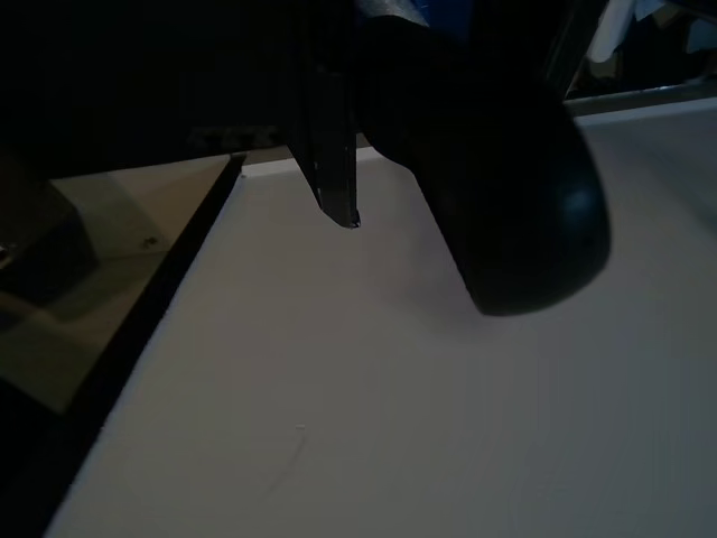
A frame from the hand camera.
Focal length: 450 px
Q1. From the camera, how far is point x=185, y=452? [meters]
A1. 0.257 m.

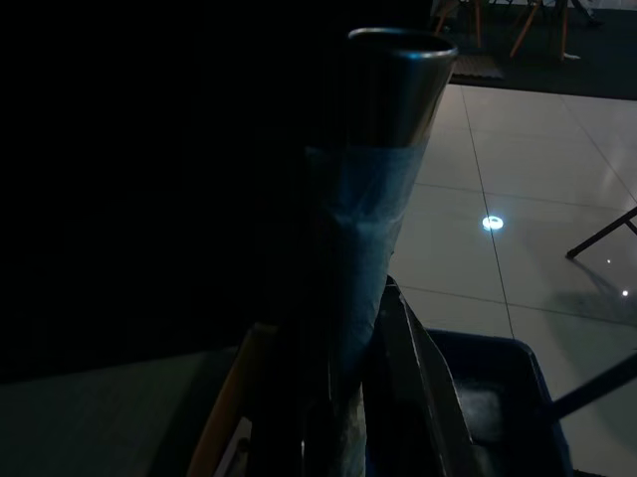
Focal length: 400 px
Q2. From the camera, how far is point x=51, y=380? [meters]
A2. 0.855 m.

